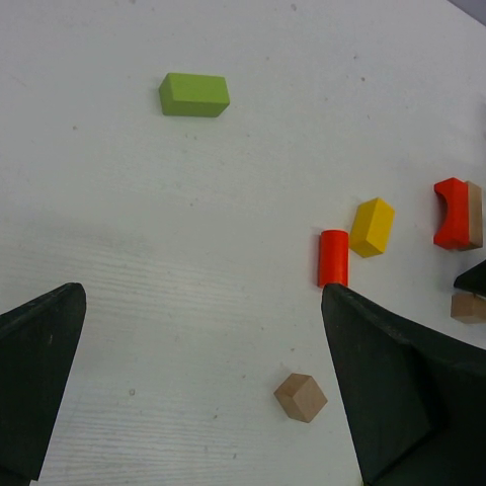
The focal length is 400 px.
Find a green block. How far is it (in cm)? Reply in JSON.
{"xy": [188, 95], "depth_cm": 29.7}
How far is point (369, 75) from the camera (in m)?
0.438
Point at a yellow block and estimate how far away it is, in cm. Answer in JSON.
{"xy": [373, 220], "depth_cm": 35.5}
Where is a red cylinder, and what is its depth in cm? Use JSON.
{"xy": [334, 240], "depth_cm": 33.9}
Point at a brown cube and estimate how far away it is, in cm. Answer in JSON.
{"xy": [301, 397], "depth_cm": 28.4}
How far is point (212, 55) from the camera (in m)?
0.344
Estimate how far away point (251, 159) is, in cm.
33.9
